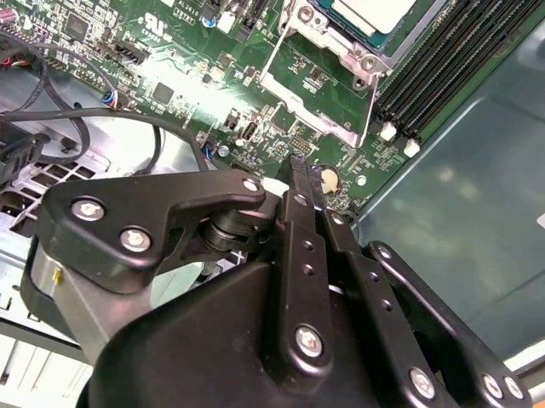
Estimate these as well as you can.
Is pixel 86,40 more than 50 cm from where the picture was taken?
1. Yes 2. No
2.
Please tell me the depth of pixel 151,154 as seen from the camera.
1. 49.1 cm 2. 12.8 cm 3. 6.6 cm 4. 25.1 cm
4.
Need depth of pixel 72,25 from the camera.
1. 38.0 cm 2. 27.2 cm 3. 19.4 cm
3.
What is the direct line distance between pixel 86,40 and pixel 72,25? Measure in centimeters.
1.0 cm
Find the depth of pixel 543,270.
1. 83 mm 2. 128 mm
2.
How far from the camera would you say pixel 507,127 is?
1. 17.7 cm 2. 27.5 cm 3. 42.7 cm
1.
